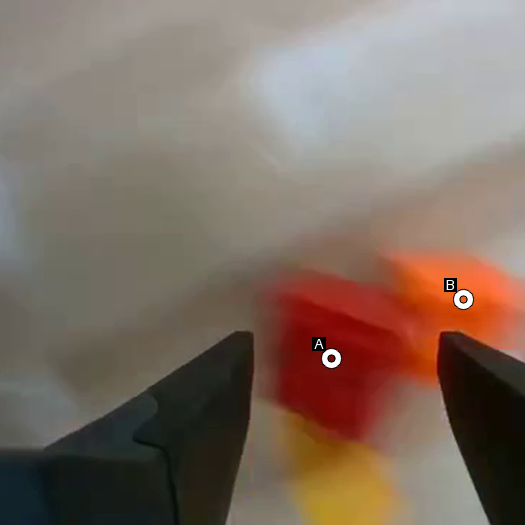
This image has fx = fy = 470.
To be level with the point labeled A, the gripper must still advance 1 in.
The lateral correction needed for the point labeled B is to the right.
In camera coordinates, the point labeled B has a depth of 6 in.
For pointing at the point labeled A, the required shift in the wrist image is down.
